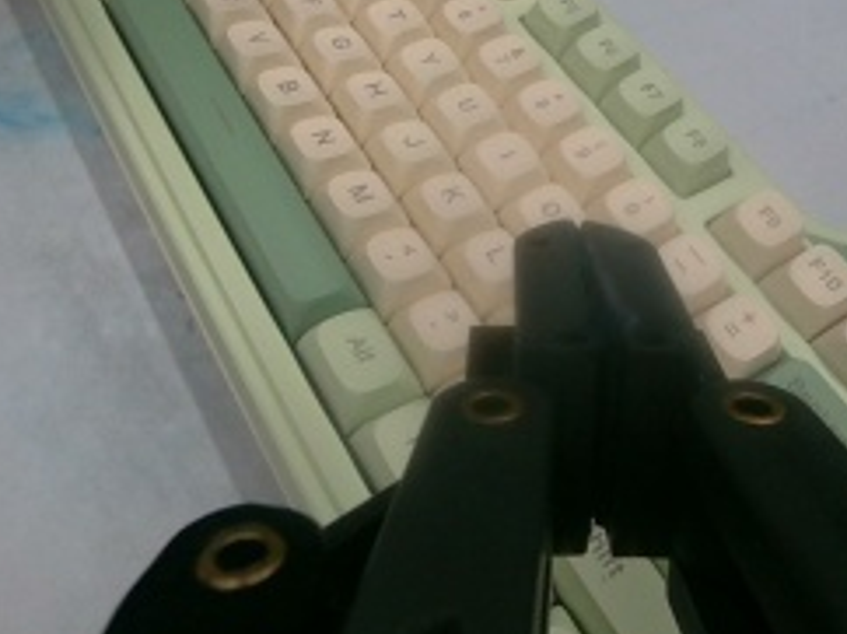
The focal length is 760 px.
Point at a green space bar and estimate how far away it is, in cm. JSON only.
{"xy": [302, 278], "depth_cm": 16.0}
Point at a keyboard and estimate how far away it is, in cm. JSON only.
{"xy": [376, 99], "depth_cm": 19.1}
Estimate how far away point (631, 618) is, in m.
0.132
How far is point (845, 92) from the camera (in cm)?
29.4
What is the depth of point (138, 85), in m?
0.188
